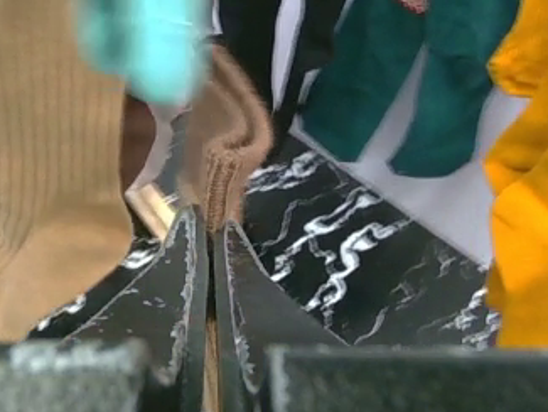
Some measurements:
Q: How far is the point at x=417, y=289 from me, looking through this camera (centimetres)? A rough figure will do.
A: Its depth is about 66 centimetres.
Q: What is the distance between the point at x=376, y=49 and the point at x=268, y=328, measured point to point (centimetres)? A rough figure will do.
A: It comes to 55 centimetres.
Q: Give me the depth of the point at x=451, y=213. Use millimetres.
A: Depth: 699 millimetres.
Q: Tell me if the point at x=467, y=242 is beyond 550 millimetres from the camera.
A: Yes
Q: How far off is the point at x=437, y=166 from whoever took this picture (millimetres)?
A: Approximately 663 millimetres.
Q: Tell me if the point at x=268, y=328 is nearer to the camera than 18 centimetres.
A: Yes
